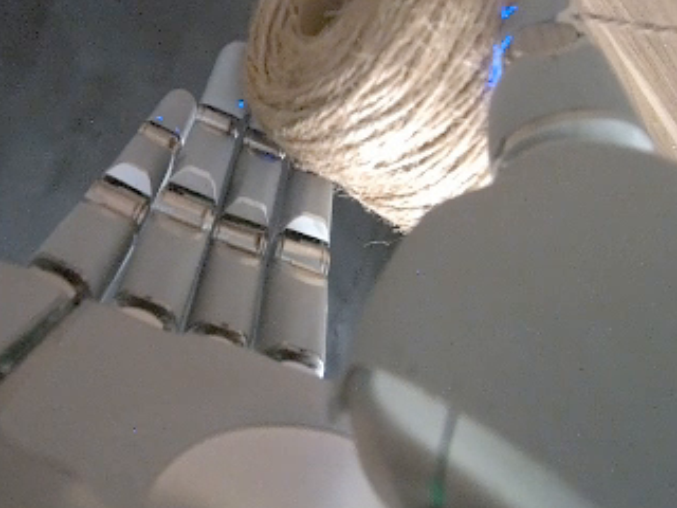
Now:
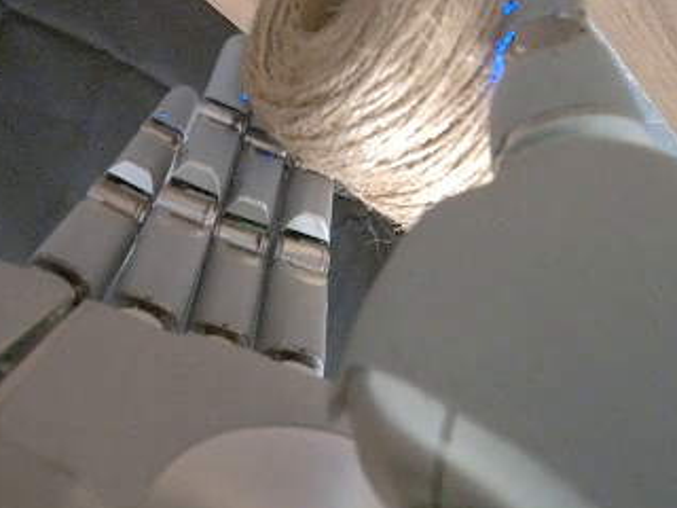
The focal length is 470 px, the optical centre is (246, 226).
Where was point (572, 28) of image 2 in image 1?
moved
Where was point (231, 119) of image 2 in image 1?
moved
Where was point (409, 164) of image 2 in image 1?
moved
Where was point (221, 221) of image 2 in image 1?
moved
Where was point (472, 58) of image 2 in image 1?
moved
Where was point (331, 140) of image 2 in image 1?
moved
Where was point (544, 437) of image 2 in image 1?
on the gripper
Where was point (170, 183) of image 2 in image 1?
moved
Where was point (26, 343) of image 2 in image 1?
on the gripper
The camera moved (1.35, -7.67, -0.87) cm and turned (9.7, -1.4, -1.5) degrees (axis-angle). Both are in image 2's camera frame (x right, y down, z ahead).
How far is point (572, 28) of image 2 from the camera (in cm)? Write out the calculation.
Match in image 1: it moved, so can't triangulate
Estimated depth ≈ 9.0 cm
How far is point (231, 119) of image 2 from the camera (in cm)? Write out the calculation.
Match in image 1: it moved, so can't triangulate
Estimated depth ≈ 13.6 cm
